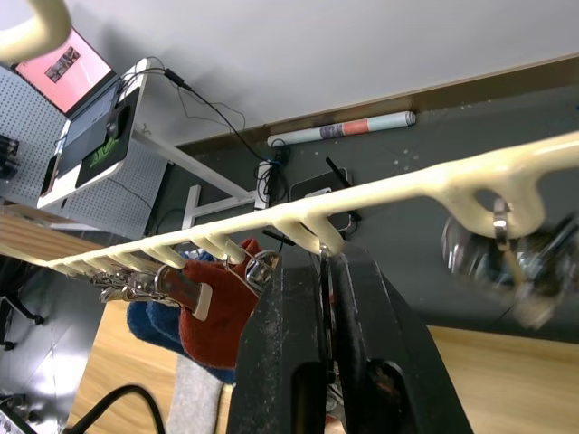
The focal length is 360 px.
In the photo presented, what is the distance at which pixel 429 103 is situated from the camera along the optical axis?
1097 mm

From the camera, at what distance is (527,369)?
255 millimetres

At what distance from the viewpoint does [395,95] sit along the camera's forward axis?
1120mm

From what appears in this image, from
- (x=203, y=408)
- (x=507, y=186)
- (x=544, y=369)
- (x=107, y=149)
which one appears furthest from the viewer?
(x=107, y=149)

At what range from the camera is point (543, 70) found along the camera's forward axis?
0.883 m

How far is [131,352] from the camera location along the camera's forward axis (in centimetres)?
52.9

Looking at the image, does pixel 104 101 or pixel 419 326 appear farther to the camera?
pixel 104 101

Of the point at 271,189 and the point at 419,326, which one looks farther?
the point at 271,189

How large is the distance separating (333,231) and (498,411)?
26.9 centimetres

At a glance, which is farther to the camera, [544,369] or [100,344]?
[100,344]

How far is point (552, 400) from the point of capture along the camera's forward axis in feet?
0.800

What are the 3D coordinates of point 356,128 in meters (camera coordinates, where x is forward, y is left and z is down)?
(1.221, -0.231, -0.296)

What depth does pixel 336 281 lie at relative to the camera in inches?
3.05

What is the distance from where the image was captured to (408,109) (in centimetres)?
114.7

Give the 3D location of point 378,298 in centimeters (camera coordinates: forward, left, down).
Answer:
(6.9, -1.7, 1.7)

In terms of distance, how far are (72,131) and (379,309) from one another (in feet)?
4.748

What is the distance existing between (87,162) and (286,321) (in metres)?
1.170

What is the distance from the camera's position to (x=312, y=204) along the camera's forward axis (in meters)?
0.081

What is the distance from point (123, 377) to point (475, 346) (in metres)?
0.485

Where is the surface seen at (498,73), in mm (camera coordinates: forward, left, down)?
(933, -558, -378)

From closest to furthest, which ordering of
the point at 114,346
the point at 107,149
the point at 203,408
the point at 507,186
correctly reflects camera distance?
the point at 507,186 → the point at 203,408 → the point at 114,346 → the point at 107,149

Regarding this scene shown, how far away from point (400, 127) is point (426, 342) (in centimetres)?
119.2

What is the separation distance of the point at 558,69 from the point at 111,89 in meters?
1.270
